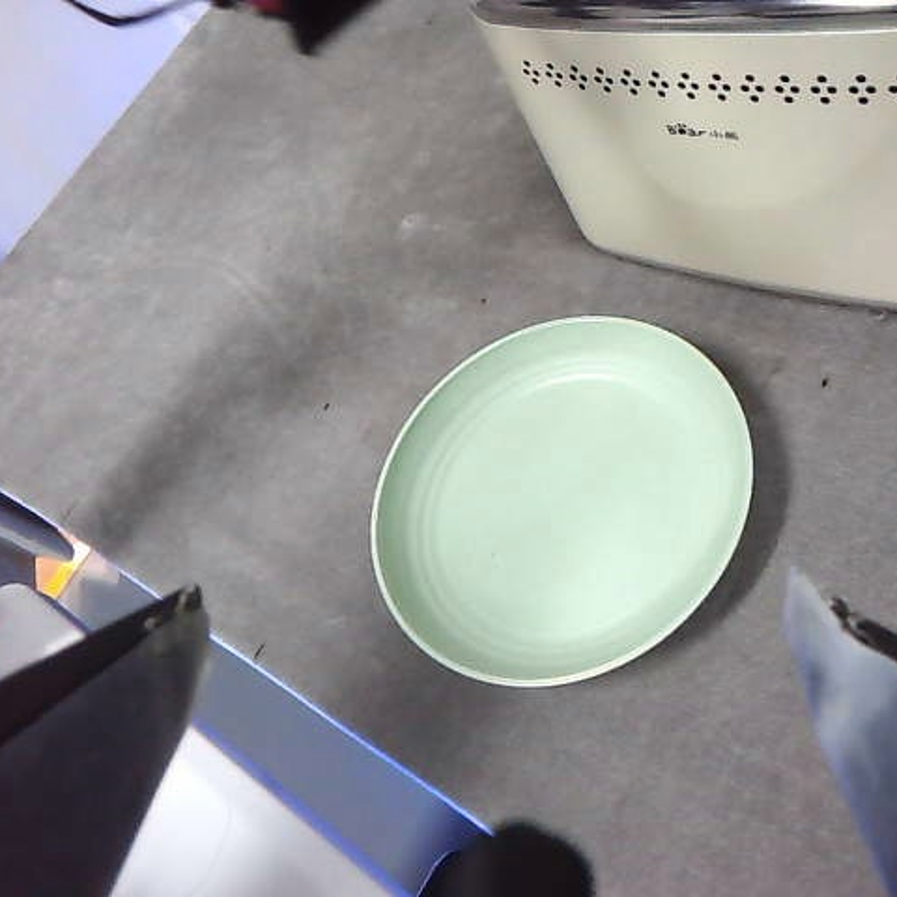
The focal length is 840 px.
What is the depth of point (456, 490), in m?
0.46
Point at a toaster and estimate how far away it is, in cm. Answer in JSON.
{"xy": [791, 167], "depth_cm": 34.0}
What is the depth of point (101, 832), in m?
0.10
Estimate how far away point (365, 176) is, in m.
0.64
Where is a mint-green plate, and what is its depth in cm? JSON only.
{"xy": [567, 496], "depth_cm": 42.9}
